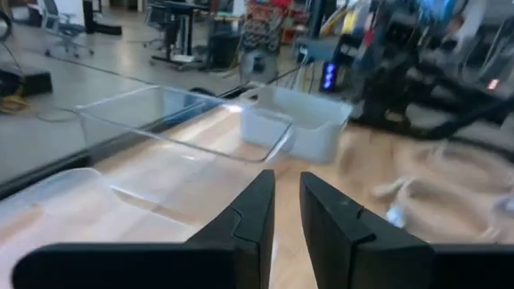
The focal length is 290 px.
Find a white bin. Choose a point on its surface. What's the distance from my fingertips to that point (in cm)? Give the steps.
Where the fingertips would meet: pixel (287, 183), depth ≈ 11.0 cm
White bin: pixel (318, 115), depth ≈ 51.6 cm
Forward = object depth − fingertip depth = 51.6 − 11.0 = 40.6 cm
Right of the fingertips ≈ 9.3 cm
Down from the fingertips ≈ -5.1 cm
Straight-line distance = √(forward² + right² + down²) = √(40.6² + 9.3² + (-5.1)²) = 42.0 cm
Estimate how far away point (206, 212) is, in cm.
30.6
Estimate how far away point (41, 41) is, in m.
3.30
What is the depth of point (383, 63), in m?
0.53
